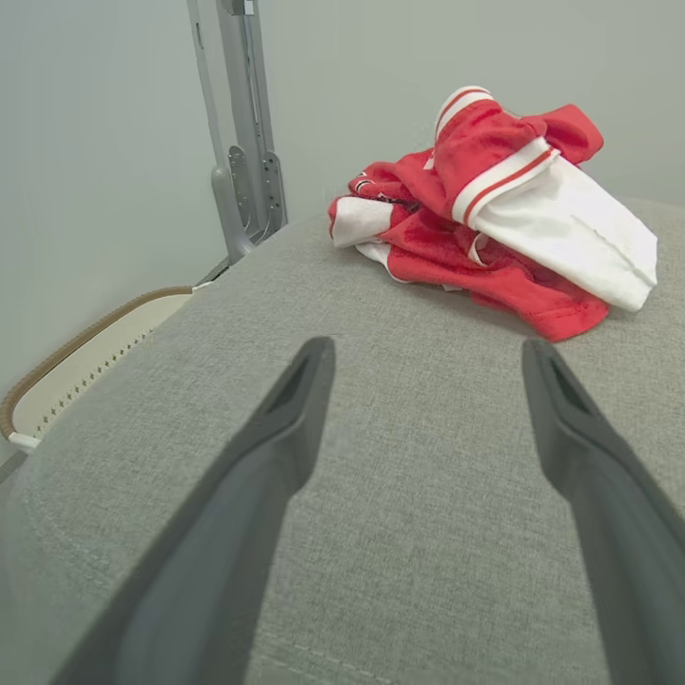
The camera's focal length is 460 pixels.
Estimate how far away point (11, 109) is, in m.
0.461
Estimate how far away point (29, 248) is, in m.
0.505
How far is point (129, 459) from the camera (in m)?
0.218
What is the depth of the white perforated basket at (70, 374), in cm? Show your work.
Physical span ≈ 25.6 cm
Opposite edges: (5, 435), (164, 288)
Span in the image = √((164 - 5)² + (435 - 288)²) = 217 px
Depth = focal length × physical span / span in the image = 460 × 25.6 / 217 = 54.3 cm
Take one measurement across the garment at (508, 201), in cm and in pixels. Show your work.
Physical span ≈ 18.2 cm
Opposite edges: (400, 159), (654, 259)
Span in the image = √((654 - 400)² + (259 - 159)²) = 273 px
